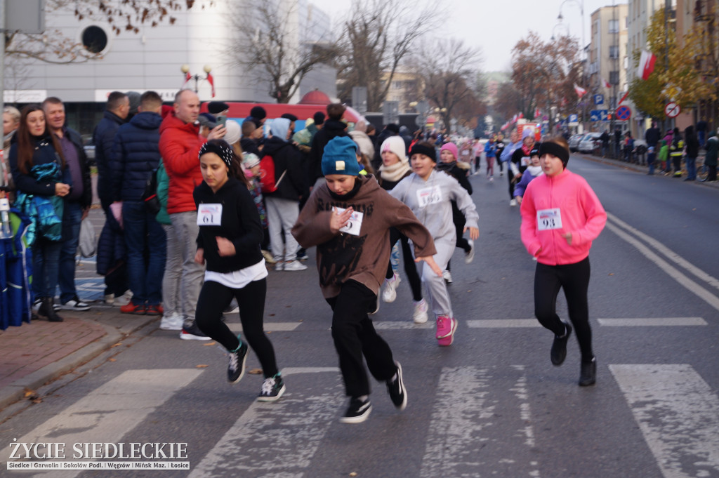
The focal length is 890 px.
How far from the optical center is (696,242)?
1362 centimetres

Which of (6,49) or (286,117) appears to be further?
(6,49)

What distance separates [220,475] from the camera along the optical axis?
4.53 metres

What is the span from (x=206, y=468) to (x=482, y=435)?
1.55 metres

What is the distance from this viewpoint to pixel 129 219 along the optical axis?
8.88 metres

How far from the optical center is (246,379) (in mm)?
6598

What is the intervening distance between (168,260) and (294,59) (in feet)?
124

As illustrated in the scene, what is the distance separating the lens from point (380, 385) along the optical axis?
6273 millimetres

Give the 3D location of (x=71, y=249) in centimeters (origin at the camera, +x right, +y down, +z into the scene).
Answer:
(-295, 11, 909)

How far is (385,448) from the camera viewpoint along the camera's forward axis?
4.88m

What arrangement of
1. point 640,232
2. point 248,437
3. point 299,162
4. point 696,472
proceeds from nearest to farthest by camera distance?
1. point 696,472
2. point 248,437
3. point 299,162
4. point 640,232

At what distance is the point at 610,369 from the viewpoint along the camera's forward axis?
6.43 meters

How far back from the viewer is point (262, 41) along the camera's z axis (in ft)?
145

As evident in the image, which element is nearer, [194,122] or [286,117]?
[194,122]

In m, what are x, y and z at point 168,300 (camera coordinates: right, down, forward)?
(-1.83, 0.58, 8.45)

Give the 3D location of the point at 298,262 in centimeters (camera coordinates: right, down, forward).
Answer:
(-85, 33, 1245)

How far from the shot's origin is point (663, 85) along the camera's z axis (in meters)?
40.2

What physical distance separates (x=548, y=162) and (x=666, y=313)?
3097mm

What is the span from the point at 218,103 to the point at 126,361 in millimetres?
3412

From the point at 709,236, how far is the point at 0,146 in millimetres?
11251

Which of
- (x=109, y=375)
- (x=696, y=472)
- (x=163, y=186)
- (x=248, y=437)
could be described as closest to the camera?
(x=696, y=472)

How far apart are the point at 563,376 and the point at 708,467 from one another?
194 centimetres
